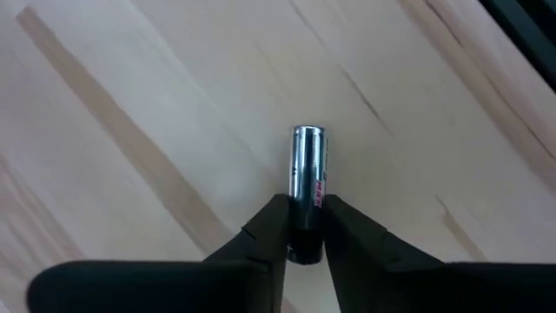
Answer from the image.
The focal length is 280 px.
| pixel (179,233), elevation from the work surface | 0.00 m |
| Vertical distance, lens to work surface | 0.10 m |
